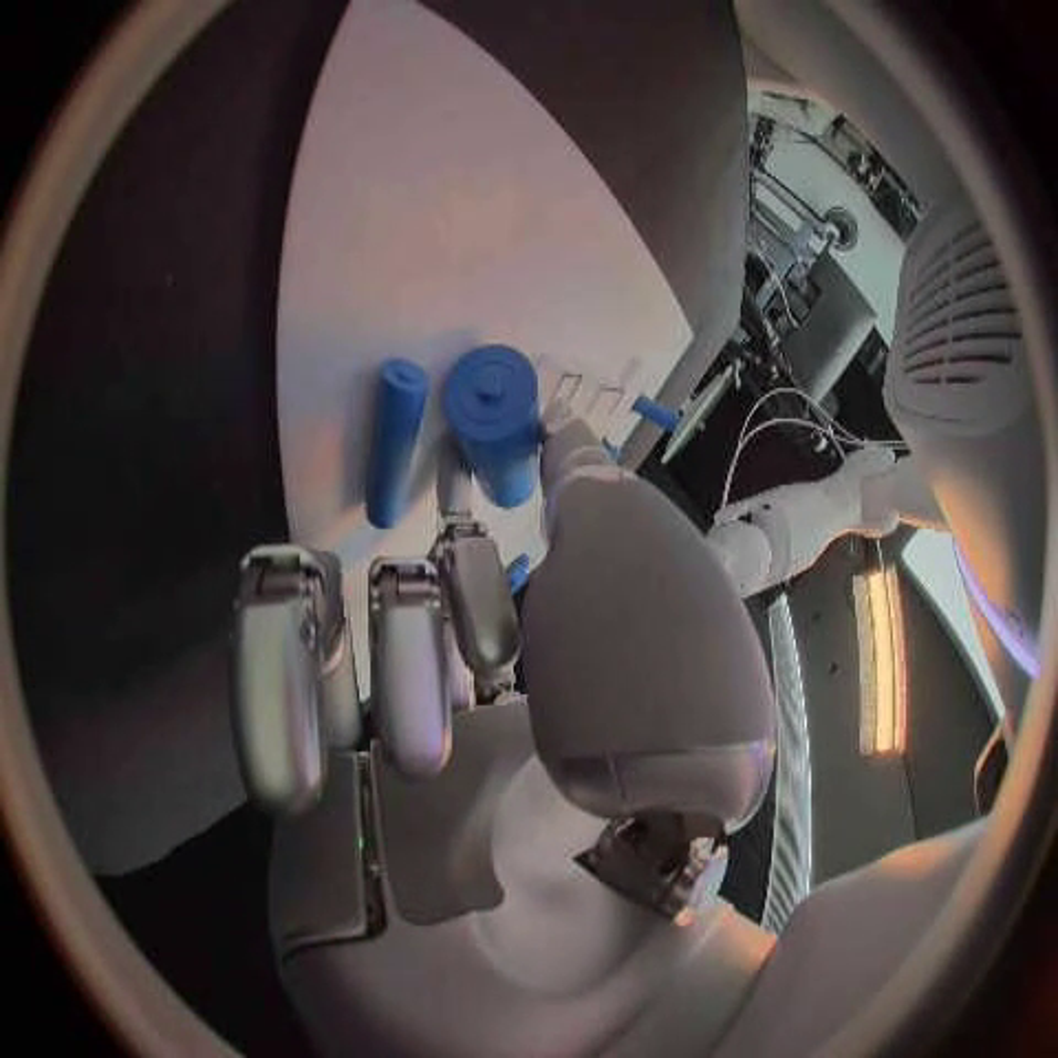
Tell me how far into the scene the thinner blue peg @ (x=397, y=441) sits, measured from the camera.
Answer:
8.3 cm
